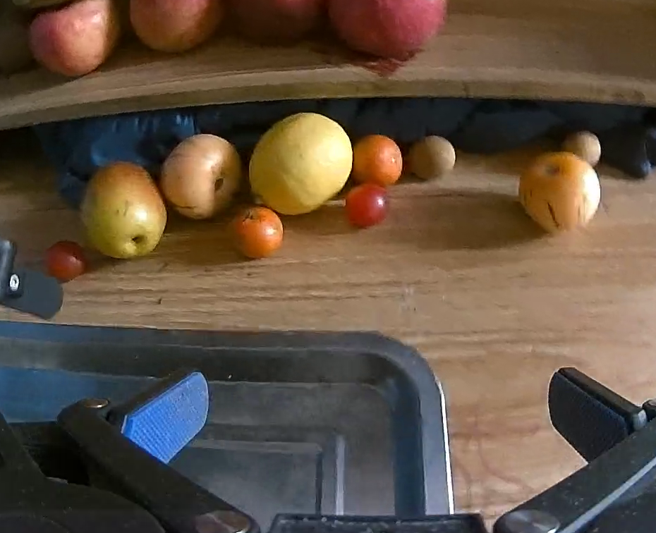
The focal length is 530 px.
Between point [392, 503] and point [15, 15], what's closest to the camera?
Point [392, 503].
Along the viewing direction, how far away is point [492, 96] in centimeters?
About 31.1 centimeters.
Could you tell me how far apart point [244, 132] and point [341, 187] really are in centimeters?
About 7.6 centimeters.
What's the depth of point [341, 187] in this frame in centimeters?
About 30.1 centimeters.
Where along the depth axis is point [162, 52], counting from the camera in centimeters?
About 32.7 centimeters.
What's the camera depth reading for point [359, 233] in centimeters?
About 30.1 centimeters.
